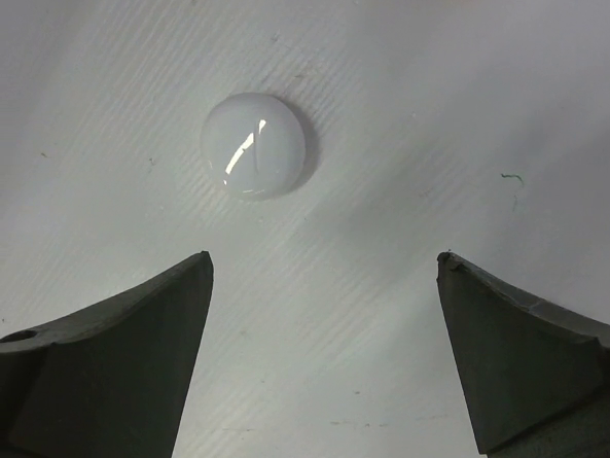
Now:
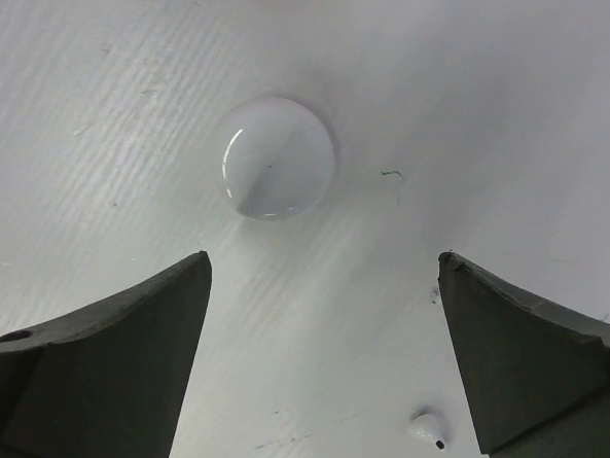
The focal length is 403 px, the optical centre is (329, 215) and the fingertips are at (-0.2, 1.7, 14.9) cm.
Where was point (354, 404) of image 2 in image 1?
[433, 405]
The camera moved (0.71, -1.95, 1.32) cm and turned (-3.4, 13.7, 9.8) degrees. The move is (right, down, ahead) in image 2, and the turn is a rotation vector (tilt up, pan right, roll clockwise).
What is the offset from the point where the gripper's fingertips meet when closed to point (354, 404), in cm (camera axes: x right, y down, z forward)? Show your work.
Match in image 1: (433, 405)
Lens distortion: small
With the camera's turn undone = (433, 405) rotated by (3.4, -13.7, -9.8) degrees = (360, 359)
Parallax in y = 359 - 404 = -45 px
Pixels from centre = 359 - 215 = 144 px
Depth = (focal length × move down - pixels from centre × move ahead) / parallax = (403 × (-1.95) - 144 × 1.32) / (-45) = (-785.85 - 190.08) / (-45) = -975.93 / (-45) = 21.7 cm
Right of the camera = (x - centre x) × depth / focal length = (354 - 329) × 21.7 / 403 = 1.3 cm
Down from the camera = (y - centre y) × depth / focal length = (404 - 215) × 21.7 / 403 = 10.2 cm
Offset = (right, down, depth) - fingertips = (1.3, 10.2, 21.7) - (-0.2, 1.7, 14.9) = (1.5, 8.5, 6.8) cm
Between the fingers? no
